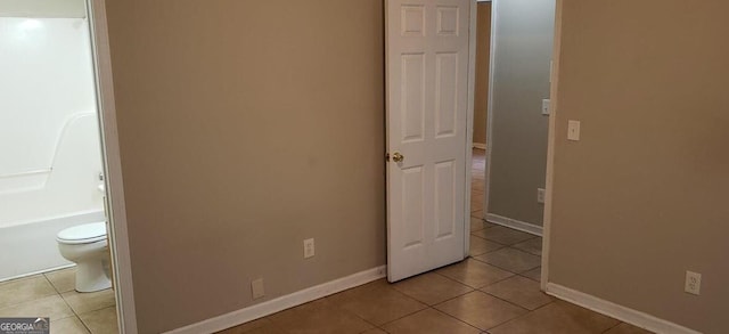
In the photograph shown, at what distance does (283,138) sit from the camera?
3.21 m

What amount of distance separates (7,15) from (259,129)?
2560mm

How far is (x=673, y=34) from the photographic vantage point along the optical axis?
2795 millimetres

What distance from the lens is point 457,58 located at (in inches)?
148

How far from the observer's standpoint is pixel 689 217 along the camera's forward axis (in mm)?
2844

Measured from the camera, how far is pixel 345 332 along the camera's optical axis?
311cm

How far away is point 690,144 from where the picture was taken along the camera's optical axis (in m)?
2.80

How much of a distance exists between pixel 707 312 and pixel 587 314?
63 centimetres

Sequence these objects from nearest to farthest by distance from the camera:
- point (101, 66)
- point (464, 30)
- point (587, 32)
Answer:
point (101, 66)
point (587, 32)
point (464, 30)

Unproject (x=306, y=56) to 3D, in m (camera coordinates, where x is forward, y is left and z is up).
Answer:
(3.22, 0.33, 0.62)

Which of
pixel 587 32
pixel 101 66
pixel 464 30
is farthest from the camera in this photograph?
pixel 464 30

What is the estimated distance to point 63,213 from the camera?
457 centimetres

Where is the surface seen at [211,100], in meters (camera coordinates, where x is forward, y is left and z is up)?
(2.91, 0.78, 0.34)

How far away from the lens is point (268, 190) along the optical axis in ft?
10.5

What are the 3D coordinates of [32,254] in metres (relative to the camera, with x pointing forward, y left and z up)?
(4.14, 2.41, -0.64)

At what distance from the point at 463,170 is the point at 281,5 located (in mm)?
1708

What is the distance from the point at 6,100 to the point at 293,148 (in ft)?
8.66

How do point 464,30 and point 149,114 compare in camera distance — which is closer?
point 149,114

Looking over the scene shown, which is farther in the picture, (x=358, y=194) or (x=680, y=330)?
(x=358, y=194)

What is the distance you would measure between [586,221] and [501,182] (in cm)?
161

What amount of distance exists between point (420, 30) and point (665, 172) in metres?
1.61

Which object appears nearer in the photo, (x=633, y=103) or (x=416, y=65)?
(x=633, y=103)

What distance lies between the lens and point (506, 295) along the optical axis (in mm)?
3557
